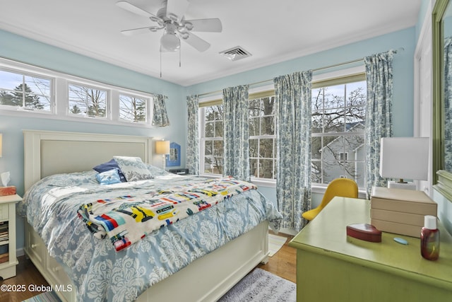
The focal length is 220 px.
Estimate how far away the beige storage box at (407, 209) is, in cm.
102.3
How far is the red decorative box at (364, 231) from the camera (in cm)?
97.5
